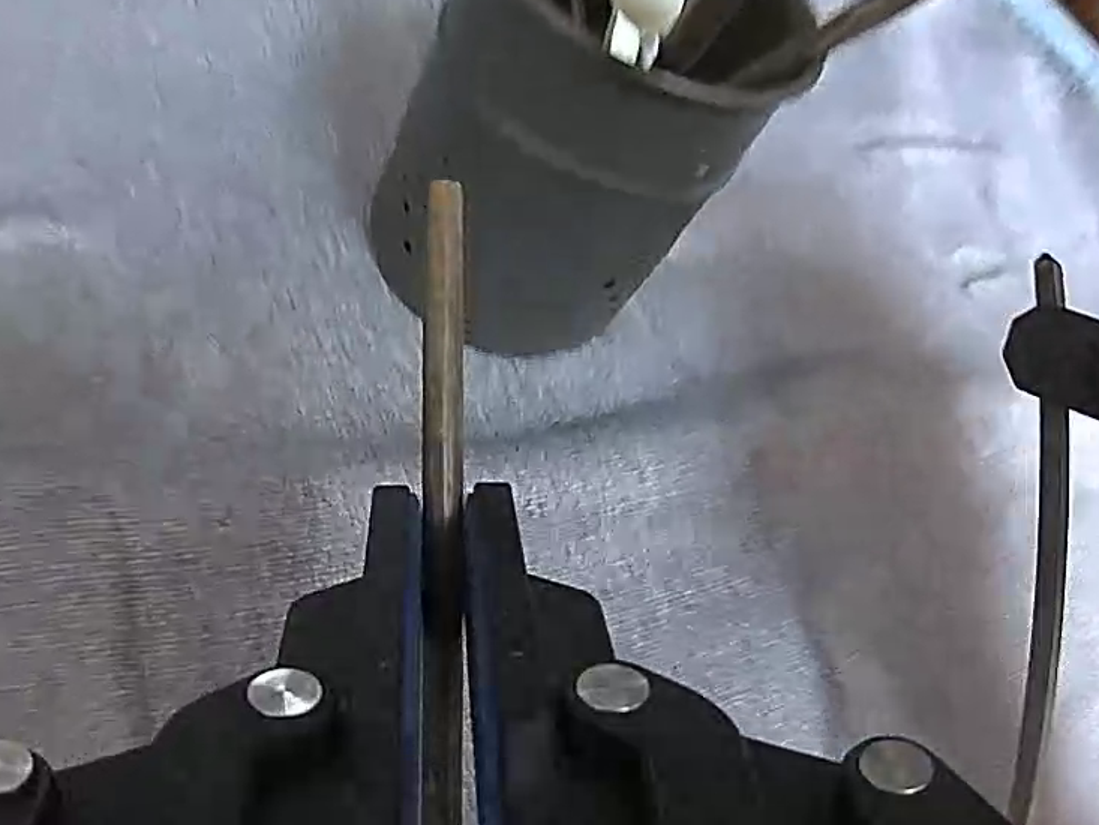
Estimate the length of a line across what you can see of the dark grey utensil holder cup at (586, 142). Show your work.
Actual span ≈ 6.6 cm
Edges: (422, 72), (711, 196)
Span in the image = √((711 - 422)² + (196 - 72)²) = 314 px
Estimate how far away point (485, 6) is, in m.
0.168
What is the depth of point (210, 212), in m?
0.231
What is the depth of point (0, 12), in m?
0.250
